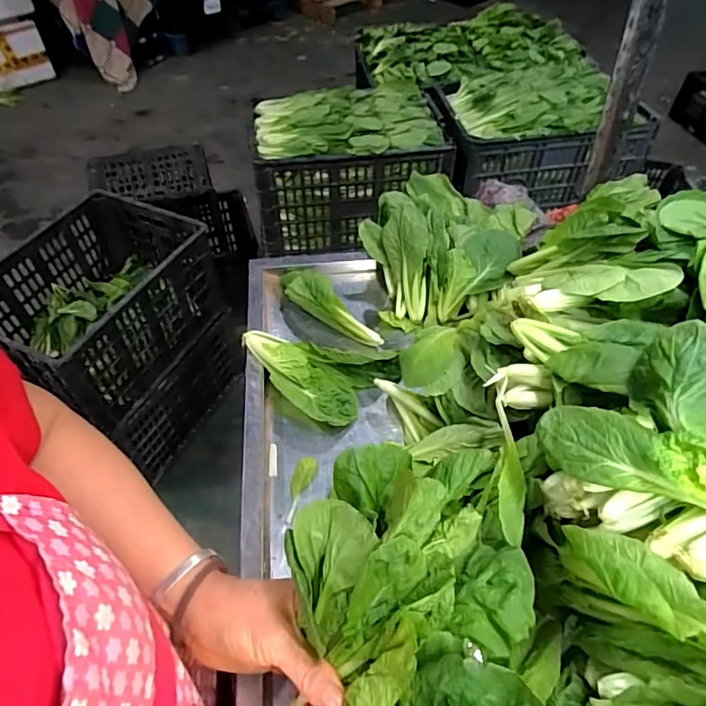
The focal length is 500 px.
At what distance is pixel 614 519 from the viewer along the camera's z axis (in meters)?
0.32

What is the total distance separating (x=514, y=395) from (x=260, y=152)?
36.82 inches

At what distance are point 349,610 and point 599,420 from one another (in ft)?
0.65

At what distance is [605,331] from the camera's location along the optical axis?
0.40 meters

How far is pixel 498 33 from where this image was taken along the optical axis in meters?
1.51

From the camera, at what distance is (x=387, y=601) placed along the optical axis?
303 mm

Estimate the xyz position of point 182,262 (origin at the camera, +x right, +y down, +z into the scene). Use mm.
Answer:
(-420, -224, 1240)

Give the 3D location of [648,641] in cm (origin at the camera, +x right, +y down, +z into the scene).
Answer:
(18.1, 17.6, 30.7)

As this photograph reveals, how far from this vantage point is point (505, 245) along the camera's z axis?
24.09 inches

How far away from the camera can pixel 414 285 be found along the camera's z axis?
0.62 m

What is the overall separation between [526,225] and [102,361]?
0.92m

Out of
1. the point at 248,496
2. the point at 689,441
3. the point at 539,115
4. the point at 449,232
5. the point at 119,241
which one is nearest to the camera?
the point at 689,441

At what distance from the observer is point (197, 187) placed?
1.54 meters

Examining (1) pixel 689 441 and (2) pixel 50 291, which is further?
(2) pixel 50 291

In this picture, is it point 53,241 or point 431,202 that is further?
point 53,241

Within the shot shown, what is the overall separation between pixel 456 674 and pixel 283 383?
13.74 inches

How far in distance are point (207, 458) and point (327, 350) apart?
3.412 feet

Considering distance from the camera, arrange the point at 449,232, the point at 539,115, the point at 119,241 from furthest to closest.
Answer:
the point at 119,241, the point at 539,115, the point at 449,232

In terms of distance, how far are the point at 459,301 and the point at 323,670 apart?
0.42 meters

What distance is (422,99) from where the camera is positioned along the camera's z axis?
1302 millimetres

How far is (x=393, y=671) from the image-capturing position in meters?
0.27

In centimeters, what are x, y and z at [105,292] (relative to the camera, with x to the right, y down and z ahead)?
(-68.9, -16.8, 140.0)

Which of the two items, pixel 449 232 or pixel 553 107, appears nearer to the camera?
pixel 449 232
